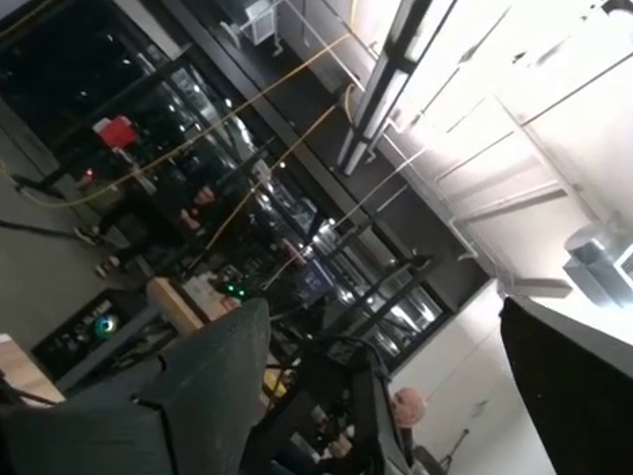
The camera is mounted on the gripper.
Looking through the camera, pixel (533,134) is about 306.9 cm away.
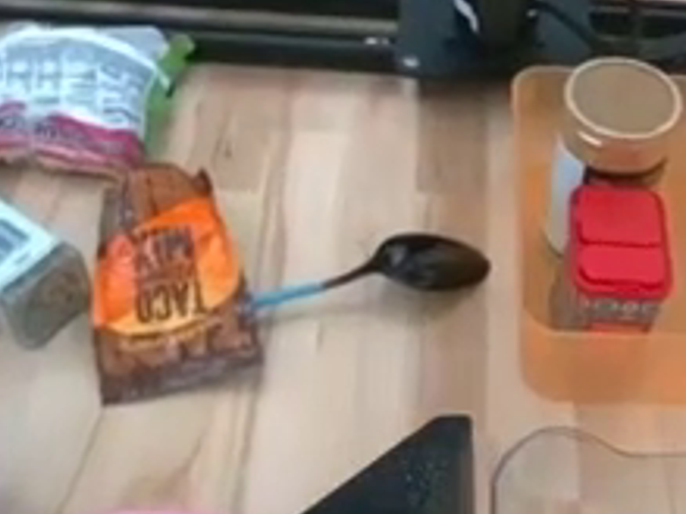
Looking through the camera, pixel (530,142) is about 52.8 cm away.
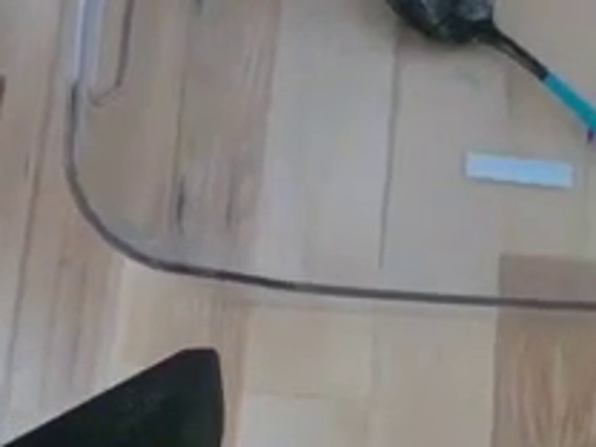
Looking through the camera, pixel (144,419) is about 8.7 cm away.
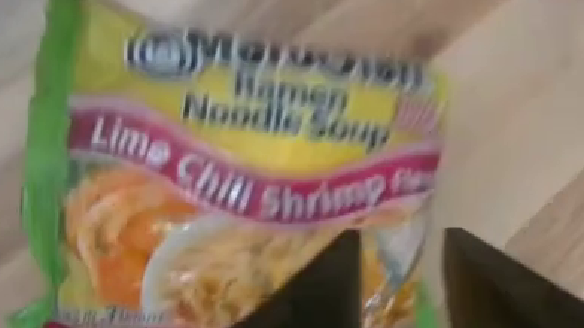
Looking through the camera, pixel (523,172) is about 21.3 cm away.
